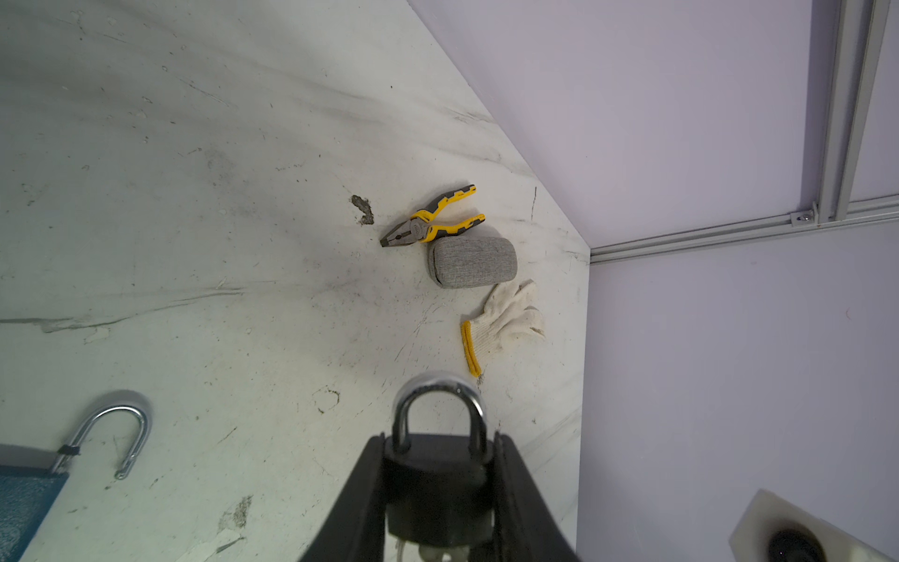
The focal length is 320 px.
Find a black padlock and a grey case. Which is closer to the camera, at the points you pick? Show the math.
Black padlock: pixel (438, 469), depth ≈ 8.0 cm
Grey case: pixel (466, 260), depth ≈ 37.2 cm
Comparison: 8.0 < 37.2
Answer: black padlock
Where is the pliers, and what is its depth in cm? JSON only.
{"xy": [413, 231], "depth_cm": 34.4}
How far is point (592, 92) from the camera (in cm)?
47.0
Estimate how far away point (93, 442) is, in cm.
17.6
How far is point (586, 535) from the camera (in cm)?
61.1
